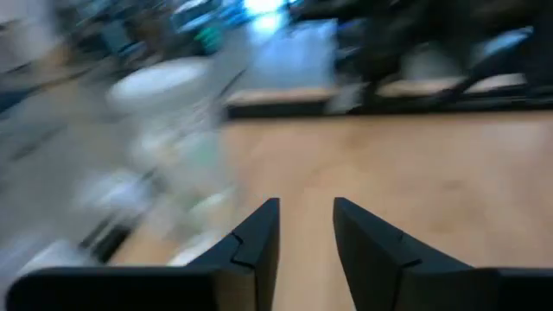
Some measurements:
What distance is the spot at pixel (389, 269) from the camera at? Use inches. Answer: Its depth is about 2.5 in.
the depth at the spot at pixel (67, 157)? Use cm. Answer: Depth: 244.5 cm.
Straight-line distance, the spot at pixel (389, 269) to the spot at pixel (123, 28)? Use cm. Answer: roughly 482.3 cm
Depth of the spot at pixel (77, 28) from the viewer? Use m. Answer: Maybe 3.880 m.
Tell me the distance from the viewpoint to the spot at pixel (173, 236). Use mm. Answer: 399 mm from the camera.
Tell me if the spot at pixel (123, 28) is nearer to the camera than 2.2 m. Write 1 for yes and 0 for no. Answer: 0
